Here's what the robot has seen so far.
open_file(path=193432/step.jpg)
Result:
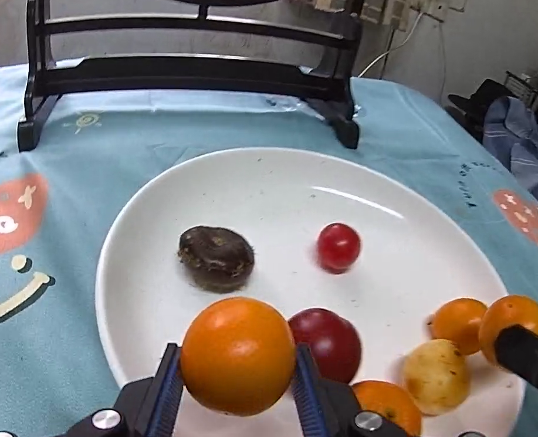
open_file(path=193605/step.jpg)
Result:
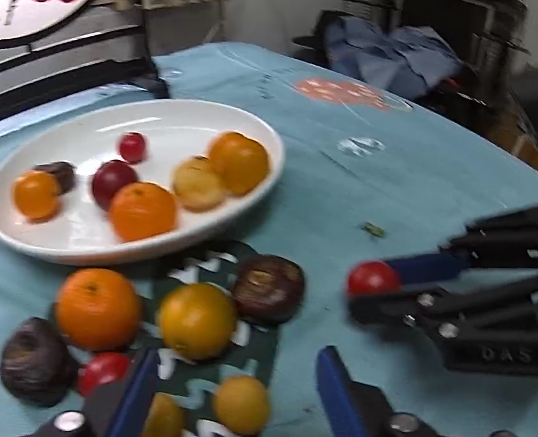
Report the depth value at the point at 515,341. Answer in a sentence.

In this image, the depth of the point at 515,341 is roughly 9.9 cm.

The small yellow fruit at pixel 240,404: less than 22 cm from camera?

yes

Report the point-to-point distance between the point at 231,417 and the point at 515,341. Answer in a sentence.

The direct distance between the point at 231,417 and the point at 515,341 works out to 11.6 cm.

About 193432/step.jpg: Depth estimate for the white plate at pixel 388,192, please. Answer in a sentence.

The depth of the white plate at pixel 388,192 is 28.2 cm.

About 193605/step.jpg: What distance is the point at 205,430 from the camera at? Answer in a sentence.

The picture puts the point at 205,430 at a depth of 14.2 cm.

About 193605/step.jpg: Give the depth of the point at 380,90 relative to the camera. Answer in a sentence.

From where the picture was taken, the point at 380,90 is about 55.3 cm away.

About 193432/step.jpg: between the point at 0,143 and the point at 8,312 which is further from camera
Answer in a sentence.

Out of the point at 0,143 and the point at 8,312, the one further from the camera is the point at 0,143.

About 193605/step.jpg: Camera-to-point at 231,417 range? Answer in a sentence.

The picture puts the point at 231,417 at a depth of 13.3 cm.

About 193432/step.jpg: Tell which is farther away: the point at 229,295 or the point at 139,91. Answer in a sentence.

For the point at 229,295 versus the point at 139,91, the deeper object is the point at 139,91.

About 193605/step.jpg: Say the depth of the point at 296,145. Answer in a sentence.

The scene depth at the point at 296,145 is 35.0 cm.

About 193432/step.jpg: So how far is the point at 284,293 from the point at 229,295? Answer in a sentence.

As the crow flies, the point at 284,293 to the point at 229,295 is 3.3 cm.

